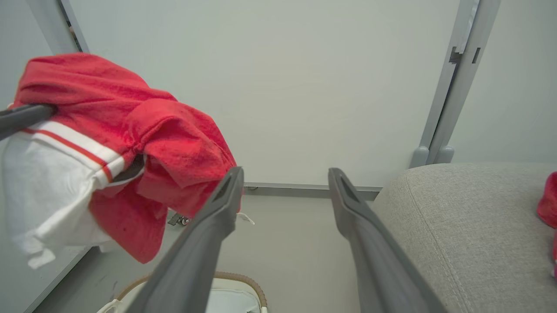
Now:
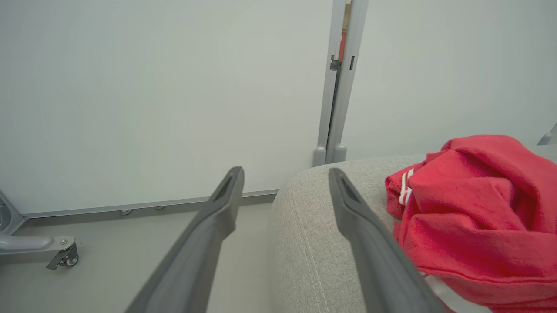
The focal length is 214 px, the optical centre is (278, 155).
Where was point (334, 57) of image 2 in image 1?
[455, 49]
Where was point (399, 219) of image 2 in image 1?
[553, 225]
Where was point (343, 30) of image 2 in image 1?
[469, 20]
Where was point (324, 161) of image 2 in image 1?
[425, 162]
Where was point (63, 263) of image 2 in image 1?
[180, 222]
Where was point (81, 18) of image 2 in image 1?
[219, 19]
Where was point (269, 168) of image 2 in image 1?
[361, 164]
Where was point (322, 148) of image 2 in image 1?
[424, 149]
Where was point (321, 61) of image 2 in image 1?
[439, 53]
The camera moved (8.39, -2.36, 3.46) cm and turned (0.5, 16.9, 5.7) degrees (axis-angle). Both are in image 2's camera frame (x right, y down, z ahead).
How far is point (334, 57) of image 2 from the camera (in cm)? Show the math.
Match in image 1: (455, 49)
Lens distortion: too large to triangulate
Depth ≈ 53.8 cm
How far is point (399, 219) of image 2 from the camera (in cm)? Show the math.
Match in image 1: (553, 225)
Lens distortion: too large to triangulate
Depth ≈ 25.8 cm
